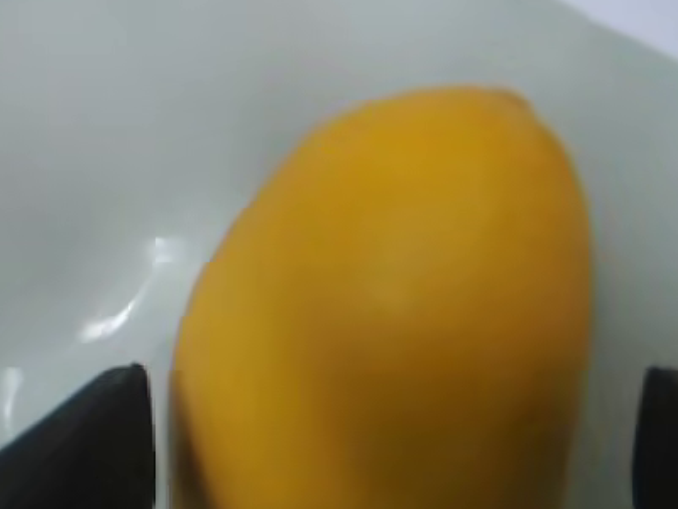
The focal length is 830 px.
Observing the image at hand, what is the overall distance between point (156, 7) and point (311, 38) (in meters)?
0.027

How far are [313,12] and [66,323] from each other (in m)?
0.085

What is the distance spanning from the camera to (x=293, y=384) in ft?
0.328

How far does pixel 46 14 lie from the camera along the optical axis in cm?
14.5

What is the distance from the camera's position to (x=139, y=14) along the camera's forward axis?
0.472 feet

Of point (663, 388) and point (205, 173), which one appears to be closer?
point (663, 388)

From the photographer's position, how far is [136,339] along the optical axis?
17.8 cm

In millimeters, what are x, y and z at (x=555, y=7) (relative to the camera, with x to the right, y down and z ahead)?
(48, -55, 182)

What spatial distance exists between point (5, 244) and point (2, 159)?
0.018 m

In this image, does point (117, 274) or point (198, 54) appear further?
point (117, 274)

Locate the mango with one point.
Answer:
[389, 320]

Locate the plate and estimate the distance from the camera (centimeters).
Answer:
(19, 134), 15.4 centimeters

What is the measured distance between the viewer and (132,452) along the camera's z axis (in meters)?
0.114

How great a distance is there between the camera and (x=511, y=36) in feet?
0.414

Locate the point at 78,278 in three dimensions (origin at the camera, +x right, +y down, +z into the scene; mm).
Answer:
(-54, 5, 175)

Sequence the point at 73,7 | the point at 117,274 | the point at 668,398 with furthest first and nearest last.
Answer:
the point at 117,274, the point at 73,7, the point at 668,398

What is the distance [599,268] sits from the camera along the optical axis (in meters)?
0.132

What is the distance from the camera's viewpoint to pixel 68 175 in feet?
0.526
